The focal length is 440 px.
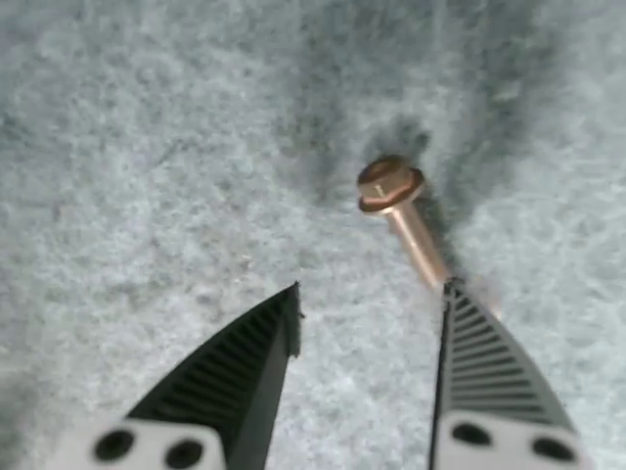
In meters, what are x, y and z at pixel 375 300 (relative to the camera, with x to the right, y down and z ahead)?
(0.021, 0.022, 0.150)

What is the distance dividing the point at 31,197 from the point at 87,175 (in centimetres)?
1.9

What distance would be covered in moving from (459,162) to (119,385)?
0.460 ft

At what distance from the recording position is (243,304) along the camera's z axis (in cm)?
14.9

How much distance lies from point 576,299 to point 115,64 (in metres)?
0.16

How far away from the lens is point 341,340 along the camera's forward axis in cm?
15.6

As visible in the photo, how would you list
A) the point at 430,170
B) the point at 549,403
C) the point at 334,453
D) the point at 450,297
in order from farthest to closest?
1. the point at 334,453
2. the point at 430,170
3. the point at 450,297
4. the point at 549,403

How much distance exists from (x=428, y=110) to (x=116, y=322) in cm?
12.2

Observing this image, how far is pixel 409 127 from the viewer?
129 mm

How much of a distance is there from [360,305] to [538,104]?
8.2cm

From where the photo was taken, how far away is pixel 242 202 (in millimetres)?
136

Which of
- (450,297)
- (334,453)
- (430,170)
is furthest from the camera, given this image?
(334,453)

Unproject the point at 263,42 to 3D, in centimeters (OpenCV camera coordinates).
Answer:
(-1.3, -5.2, 12.0)

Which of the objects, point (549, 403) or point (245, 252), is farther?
point (245, 252)

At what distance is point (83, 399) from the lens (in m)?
0.16

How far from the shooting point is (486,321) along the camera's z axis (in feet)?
0.33

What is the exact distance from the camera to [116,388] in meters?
0.16

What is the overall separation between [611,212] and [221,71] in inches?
5.01

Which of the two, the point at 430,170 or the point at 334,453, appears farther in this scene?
the point at 334,453

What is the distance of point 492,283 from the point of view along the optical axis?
0.487 feet

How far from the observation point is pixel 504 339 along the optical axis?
3.69 inches

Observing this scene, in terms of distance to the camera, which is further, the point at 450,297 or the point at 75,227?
the point at 75,227

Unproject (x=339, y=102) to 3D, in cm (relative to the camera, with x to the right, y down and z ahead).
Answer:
(0.8, -3.8, 12.6)
